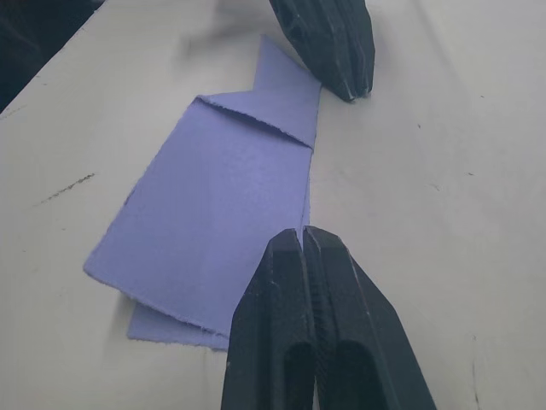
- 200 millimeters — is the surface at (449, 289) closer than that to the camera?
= yep
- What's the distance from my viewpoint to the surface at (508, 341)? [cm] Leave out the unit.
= 9.6
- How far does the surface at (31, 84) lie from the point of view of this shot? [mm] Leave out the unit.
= 139
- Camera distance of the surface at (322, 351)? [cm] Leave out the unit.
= 6.1
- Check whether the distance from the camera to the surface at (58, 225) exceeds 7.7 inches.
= nope
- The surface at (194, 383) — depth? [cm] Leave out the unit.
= 8.5
